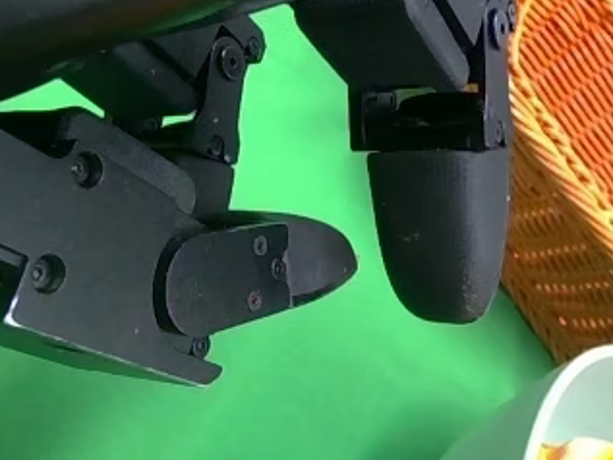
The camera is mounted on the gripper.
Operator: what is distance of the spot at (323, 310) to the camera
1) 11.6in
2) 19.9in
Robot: 1)
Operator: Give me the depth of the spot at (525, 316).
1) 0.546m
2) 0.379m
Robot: 2)
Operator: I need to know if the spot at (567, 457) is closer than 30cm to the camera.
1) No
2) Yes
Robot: 2)
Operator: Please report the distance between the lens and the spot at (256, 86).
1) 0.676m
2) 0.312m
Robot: 2)
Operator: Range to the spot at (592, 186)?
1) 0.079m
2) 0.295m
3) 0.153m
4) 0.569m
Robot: 2)
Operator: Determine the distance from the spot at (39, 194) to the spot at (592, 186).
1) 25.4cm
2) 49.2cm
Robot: 1)
